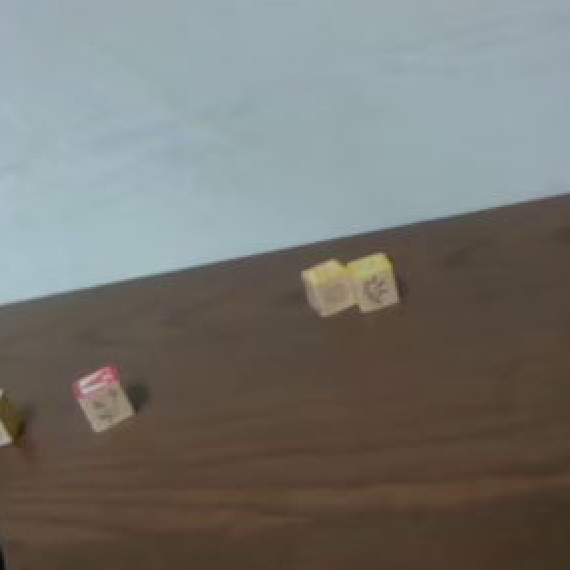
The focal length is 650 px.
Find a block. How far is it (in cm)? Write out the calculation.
Pixel: (370, 269)
Edge pixels: (367, 258), (381, 309)
Span in the image = √((381 − 367)² + (309 − 258)²) = 53 px
Actual span ≈ 3.9 cm
Depth = focal length × actual span ÷ span in the image = 650 × 3.9 ÷ 53 = 47.8 cm
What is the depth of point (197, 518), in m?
0.35
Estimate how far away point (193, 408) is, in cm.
44.0
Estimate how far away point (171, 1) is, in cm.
52.4
